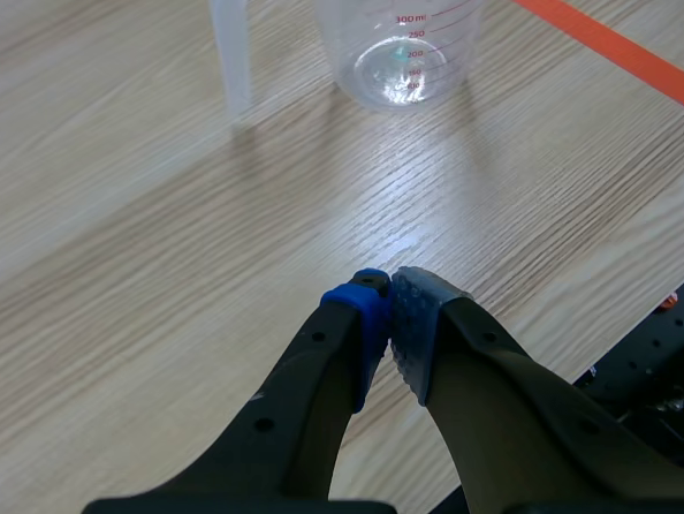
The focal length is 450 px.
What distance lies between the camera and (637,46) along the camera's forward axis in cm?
24.5

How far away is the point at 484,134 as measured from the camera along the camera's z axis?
23.3cm

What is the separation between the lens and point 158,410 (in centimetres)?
19.0

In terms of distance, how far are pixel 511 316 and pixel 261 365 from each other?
10.8 centimetres

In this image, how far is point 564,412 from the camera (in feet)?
0.237

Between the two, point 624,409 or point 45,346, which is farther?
point 624,409

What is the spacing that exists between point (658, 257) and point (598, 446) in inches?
6.41

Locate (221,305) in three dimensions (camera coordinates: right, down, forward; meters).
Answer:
(-0.055, 0.023, 0.209)

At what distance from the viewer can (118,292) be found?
0.219 meters

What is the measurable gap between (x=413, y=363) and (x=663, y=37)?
0.251 meters

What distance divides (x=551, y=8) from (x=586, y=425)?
0.277 meters

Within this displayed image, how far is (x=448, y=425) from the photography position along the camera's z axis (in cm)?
10.7

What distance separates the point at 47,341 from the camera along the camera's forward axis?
0.697ft

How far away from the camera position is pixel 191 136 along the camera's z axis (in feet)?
0.850

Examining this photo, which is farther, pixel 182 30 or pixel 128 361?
pixel 182 30

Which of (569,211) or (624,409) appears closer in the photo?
(569,211)

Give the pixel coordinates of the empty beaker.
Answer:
(397,42)

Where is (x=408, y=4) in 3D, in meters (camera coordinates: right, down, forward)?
(0.025, -0.096, 0.173)
